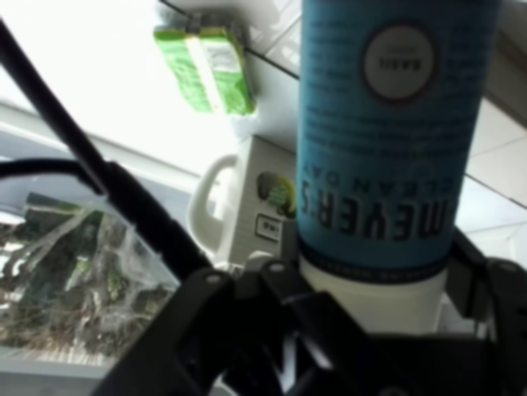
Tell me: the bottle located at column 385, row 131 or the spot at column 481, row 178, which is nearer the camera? bottle located at column 385, row 131
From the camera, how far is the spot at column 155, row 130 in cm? 57.7
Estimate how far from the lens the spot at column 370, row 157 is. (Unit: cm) 11.2
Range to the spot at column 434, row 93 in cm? 10.3
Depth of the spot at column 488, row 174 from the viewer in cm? 57.0
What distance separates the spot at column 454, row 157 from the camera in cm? 11.3
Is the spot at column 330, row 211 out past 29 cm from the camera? No
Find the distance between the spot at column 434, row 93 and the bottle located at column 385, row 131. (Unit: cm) 1.6
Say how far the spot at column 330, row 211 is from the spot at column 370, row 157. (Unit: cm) 2.2
